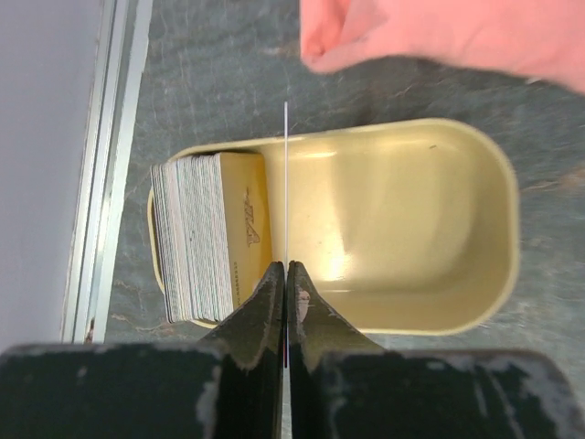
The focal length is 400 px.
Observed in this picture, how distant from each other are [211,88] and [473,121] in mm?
157

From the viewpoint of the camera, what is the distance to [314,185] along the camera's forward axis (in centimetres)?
23.6

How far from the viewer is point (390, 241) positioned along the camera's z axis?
0.749 ft

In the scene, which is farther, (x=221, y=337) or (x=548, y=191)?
(x=548, y=191)

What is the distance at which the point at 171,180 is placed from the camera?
0.660 feet

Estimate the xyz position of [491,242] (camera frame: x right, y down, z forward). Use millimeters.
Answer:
(104, 12, 206)

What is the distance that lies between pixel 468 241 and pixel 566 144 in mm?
69

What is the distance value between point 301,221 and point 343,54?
0.099 metres

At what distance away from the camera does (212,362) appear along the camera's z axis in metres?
0.033

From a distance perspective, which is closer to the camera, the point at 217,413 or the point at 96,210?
the point at 217,413

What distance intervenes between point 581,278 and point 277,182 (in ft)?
0.567

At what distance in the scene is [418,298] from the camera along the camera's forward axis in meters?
0.226

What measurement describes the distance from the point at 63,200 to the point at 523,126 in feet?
1.134

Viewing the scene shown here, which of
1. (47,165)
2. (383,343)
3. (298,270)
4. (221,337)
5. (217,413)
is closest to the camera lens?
(217,413)

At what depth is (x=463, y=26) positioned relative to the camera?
18.1 centimetres

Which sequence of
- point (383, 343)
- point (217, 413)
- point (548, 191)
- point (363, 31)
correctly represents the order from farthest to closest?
1. point (383, 343)
2. point (548, 191)
3. point (363, 31)
4. point (217, 413)

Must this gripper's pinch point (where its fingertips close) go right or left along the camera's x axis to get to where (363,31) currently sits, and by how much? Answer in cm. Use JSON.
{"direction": "right", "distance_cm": 3.3}

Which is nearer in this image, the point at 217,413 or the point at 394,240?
the point at 217,413

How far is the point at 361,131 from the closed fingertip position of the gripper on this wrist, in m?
0.098

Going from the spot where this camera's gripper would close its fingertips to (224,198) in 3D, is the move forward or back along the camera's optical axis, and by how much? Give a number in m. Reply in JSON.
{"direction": "forward", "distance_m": 0.047}

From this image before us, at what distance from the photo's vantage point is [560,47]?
186mm

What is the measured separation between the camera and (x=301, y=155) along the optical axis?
0.236 metres

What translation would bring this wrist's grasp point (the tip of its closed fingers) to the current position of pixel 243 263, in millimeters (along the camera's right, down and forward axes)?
(-24, 4, 61)

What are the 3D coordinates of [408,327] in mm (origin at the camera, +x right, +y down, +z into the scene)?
(61, 58, 210)

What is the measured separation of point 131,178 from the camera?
0.279 m

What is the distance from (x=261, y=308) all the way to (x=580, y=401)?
0.706ft

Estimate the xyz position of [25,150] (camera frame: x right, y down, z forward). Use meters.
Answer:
(-0.199, -0.051, 0.290)
